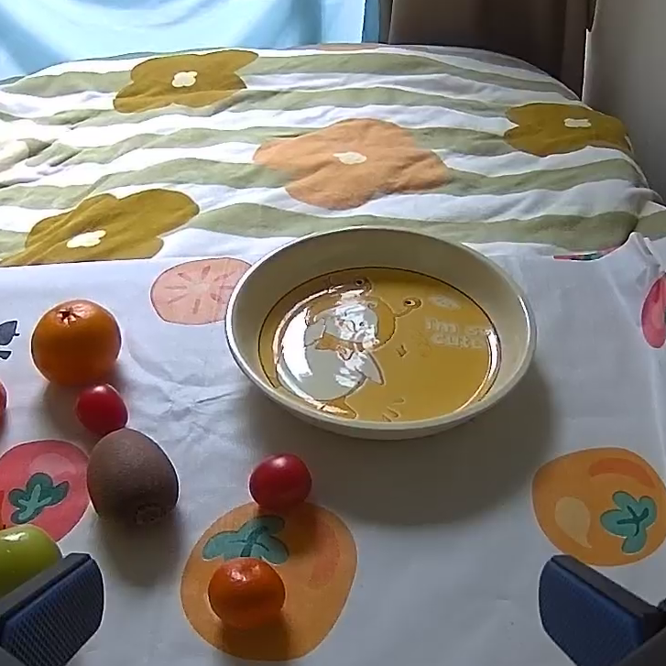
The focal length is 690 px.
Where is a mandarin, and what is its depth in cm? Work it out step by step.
Position in the image: (247, 593)
Opposite edges: (207, 594), (285, 594)
Size in the image = 285 - 207 = 78 px
True size ≈ 3.8 cm
Depth = focal length · true size / size in the image = 690 · 3.8 / 78 = 33.6 cm
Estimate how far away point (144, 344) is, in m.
0.471
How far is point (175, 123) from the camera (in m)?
1.117
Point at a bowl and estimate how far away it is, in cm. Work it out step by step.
Position in the image: (518, 332)
Opposite edges: (227, 333), (530, 333)
Size in the image = 530 - 227 = 303 px
True size ≈ 19.6 cm
Depth = focal length · true size / size in the image = 690 · 19.6 / 303 = 44.6 cm
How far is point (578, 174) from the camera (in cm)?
93.7
